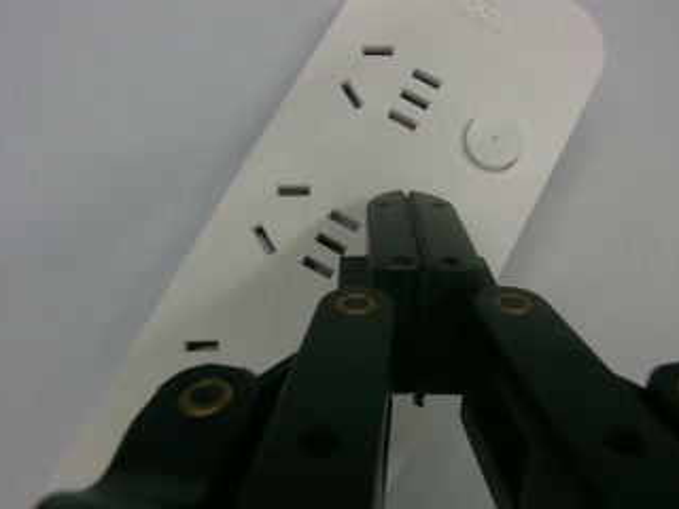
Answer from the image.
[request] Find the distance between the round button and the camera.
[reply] ~11.5cm
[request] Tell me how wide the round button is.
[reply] ~1.4cm
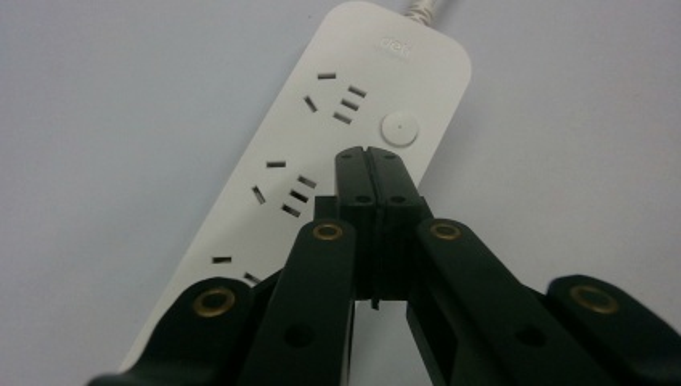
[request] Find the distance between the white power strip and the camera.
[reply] ~14.3cm
